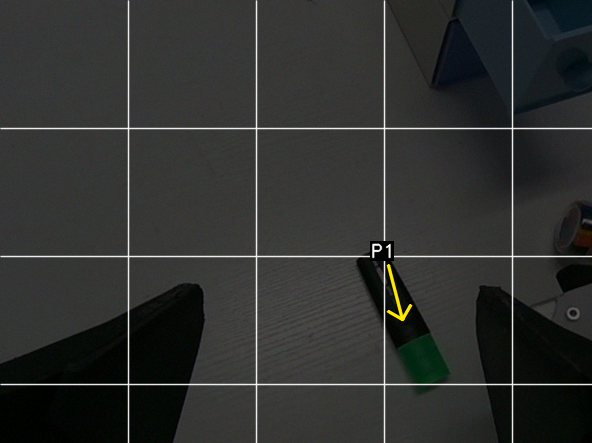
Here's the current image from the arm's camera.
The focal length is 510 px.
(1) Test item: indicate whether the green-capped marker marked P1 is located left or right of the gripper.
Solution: right
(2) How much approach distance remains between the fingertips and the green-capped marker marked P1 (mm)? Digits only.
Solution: 105
